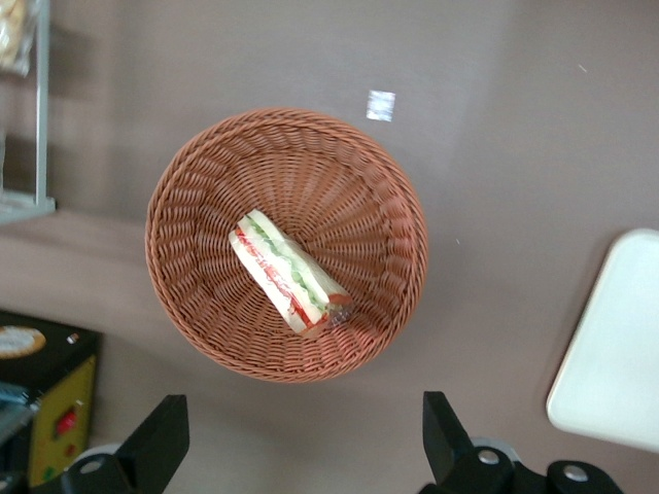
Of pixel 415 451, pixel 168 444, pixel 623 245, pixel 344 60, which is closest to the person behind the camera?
pixel 168 444

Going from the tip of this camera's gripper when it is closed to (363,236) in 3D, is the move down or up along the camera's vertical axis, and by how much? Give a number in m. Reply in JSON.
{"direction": "up", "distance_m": 0.071}

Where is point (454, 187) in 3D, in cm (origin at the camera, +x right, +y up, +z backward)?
(13.8, 7.4, -45.1)

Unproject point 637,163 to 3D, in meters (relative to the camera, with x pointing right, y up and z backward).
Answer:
(0.340, 0.100, -0.442)

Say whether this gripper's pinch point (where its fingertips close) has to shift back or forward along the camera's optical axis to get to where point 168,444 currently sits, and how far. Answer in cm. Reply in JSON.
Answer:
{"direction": "back", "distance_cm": 3.6}

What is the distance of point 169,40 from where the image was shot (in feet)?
1.375

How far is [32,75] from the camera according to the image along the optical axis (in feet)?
1.398

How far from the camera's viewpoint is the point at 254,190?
440 millimetres

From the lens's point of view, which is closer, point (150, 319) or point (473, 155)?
point (473, 155)

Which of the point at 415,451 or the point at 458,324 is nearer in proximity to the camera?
the point at 458,324

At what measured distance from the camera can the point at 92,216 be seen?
1.522ft

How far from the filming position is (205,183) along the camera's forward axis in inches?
17.12

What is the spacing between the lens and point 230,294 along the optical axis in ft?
1.553

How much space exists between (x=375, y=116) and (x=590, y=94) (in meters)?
0.232

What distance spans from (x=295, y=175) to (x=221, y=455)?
0.390m

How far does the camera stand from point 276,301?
0.381 m

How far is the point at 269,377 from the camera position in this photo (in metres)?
0.451

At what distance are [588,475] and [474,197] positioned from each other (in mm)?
393

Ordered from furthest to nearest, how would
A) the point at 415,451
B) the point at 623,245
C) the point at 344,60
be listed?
the point at 415,451, the point at 623,245, the point at 344,60

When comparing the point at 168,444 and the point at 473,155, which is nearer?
the point at 168,444

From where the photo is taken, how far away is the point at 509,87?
425 mm

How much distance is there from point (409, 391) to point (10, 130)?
0.558 metres

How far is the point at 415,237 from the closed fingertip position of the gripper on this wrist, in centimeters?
27.1

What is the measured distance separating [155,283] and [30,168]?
203 mm

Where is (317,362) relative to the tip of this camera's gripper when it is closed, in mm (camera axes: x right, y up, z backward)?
(-5, -73, -293)

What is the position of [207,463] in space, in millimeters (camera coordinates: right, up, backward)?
(-171, -288, -543)

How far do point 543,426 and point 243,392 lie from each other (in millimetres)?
395
